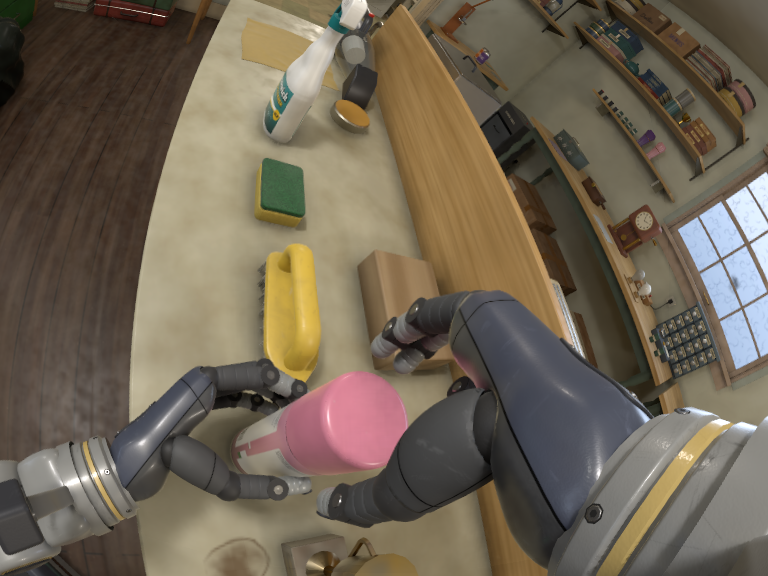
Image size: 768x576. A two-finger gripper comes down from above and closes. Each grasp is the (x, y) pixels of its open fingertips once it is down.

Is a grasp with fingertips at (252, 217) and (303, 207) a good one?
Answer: Yes

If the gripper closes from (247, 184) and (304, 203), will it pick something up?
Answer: Yes

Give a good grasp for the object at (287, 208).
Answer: [[246, 200], [304, 223]]

